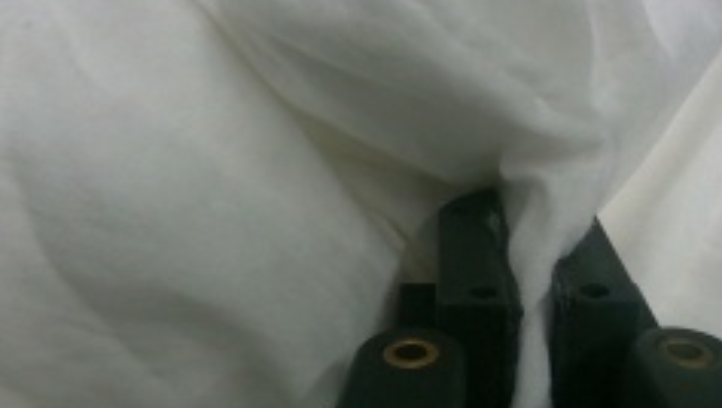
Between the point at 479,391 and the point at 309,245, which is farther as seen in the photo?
the point at 309,245

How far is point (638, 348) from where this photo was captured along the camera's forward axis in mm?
67

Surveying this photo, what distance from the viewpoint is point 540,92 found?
99mm

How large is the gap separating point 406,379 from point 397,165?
4.8 cm

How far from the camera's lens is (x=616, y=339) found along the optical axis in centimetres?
7.2

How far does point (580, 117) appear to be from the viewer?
3.92 inches

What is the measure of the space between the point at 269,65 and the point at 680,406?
3.09 inches

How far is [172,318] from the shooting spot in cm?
10.2

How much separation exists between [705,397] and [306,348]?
5.8 cm

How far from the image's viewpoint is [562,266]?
8.3cm

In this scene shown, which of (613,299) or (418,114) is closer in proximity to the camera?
(613,299)

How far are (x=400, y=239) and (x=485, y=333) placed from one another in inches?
1.35

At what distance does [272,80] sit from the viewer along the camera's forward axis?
109 mm

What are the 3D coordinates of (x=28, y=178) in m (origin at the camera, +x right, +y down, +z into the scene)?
(-0.047, -0.004, 0.101)

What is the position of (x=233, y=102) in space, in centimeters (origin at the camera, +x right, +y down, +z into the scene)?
(-2.0, -1.6, 10.8)

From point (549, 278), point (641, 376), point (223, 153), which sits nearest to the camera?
point (641, 376)

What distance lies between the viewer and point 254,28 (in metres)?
0.108

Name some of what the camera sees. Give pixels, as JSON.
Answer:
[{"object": "white garment", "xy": [443, 31]}]
